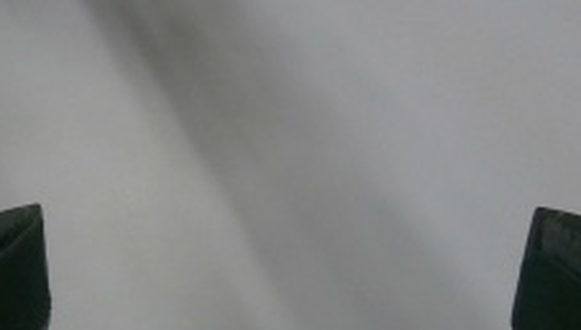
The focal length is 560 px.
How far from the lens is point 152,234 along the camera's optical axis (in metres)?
0.246

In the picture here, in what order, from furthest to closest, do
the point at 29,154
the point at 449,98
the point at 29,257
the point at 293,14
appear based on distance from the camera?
the point at 293,14 → the point at 449,98 → the point at 29,154 → the point at 29,257

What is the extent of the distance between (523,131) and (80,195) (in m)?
0.221

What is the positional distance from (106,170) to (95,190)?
0.012 metres

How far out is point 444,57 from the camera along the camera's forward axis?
0.322m

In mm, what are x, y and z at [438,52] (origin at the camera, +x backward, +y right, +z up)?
(-324, 80, 62)

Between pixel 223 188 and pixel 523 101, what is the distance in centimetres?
16.4

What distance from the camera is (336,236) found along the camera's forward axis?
25.4cm

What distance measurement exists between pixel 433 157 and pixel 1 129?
218mm

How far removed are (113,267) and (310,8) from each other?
0.626 ft

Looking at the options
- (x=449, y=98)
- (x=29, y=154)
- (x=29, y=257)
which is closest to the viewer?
(x=29, y=257)

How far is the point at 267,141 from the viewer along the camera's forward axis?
280 millimetres

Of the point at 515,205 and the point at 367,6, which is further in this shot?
the point at 367,6

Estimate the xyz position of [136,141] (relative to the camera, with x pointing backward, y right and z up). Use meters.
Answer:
(-0.273, -0.077, 0.011)

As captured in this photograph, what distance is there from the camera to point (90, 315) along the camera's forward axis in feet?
0.728

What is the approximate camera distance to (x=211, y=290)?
0.766 ft

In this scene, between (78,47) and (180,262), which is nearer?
(180,262)

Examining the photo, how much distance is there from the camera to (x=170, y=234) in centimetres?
24.6

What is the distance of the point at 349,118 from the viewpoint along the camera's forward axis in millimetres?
292

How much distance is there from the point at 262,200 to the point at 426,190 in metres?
0.077

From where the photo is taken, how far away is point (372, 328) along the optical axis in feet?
0.757

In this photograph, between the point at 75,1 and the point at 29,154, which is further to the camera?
the point at 75,1

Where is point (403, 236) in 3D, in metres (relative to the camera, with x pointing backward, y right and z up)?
(-0.257, 0.050, -0.033)
